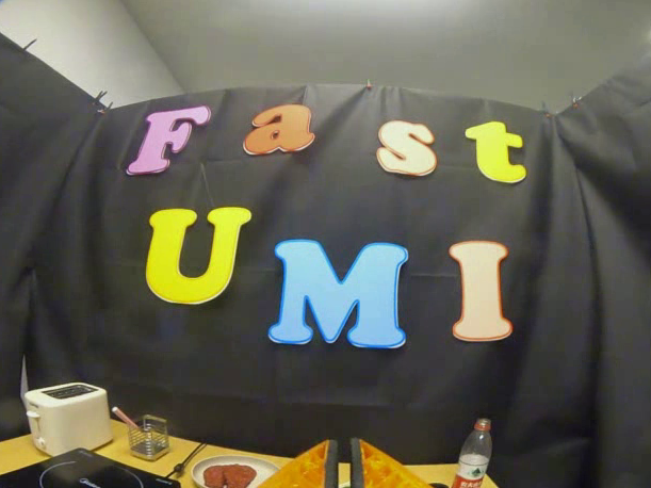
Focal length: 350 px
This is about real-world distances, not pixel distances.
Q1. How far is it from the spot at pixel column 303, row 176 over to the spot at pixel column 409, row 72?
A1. around 193.7 cm

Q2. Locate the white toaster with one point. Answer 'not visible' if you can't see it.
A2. column 67, row 417

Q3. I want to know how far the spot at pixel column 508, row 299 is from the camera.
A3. around 84.1 cm

